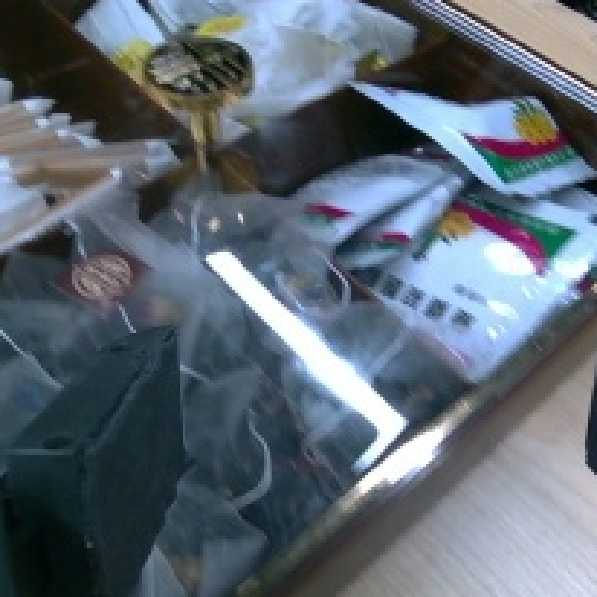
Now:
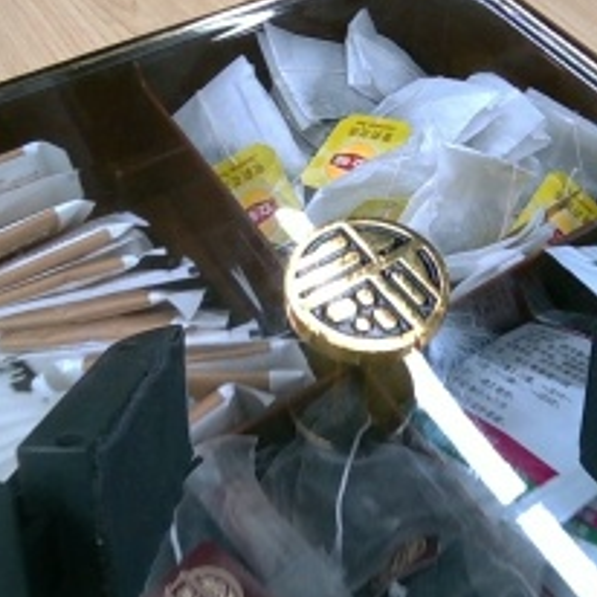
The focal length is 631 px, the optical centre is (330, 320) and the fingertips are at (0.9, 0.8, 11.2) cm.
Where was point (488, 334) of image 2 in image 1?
[317, 155]
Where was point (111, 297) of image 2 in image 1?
[27, 136]
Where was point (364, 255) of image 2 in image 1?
[197, 55]
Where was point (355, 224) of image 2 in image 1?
[190, 40]
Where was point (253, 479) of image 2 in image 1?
[138, 220]
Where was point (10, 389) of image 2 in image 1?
out of view
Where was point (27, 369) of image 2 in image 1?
out of view
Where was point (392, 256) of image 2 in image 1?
[217, 55]
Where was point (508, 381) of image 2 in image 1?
[333, 184]
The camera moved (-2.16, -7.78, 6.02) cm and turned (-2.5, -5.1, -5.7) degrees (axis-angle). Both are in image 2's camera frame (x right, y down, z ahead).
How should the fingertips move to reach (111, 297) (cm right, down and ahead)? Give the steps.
In image 1: (27, 136)
Lens distortion: small
Corrected for the turn = (27, 136) rotated by (2.5, 5.1, 5.7) degrees = (110, 87)
Parallax in y = 87 - 297 = -210 px
Pixels from centre = 87 - 320 = -233 px
Depth = (focal length * move down - pixels from centre * move ahead) / parallax = (631 * (-7.78) - (-233) * 6.02) / (-210) = (-4909.18 - (-1402.66)) / (-210) = -3506.52 / (-210) = 16.7 cm
Right of the camera = (x - centre x) * depth / focal length = (111 - 330) * 16.7 / 631 = -5.8 cm
Down from the camera = (y - centre y) * depth / focal length = (297 - 320) * 16.7 / 631 = -0.6 cm
From the fingertips = (right, down, depth) - fingertips = (-5.8, -0.6, 16.7) - (0.9, 0.8, 11.2) = (-6.7, -1.4, 5.5) cm
Between the fingers? no
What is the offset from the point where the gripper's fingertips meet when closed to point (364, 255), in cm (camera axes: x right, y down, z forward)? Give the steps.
In image 1: (197, 55)
Lens distortion: small
Corrected for the turn = (197, 55) rotated by (2.5, 5.1, 5.7) degrees = (281, 16)
Parallax in y = 16 - 255 = -239 px
Pixels from centre = 16 - 320 = -304 px
Depth = (focal length * move down - pixels from centre * move ahead) / parallax = (631 * (-7.78) - (-304) * 6.02) / (-239) = (-4909.18 - (-1830.08)) / (-239) = -3079.1 / (-239) = 12.9 cm
Right of the camera = (x - centre x) * depth / focal length = (364 - 330) * 12.9 / 631 = 0.7 cm
Down from the camera = (y - centre y) * depth / focal length = (255 - 320) * 12.9 / 631 = -1.3 cm
From the fingertips = (right, down, depth) - fingertips = (0.7, -1.3, 12.9) - (0.9, 0.8, 11.2) = (-0.2, -2.1, 1.7) cm
Between the fingers? no
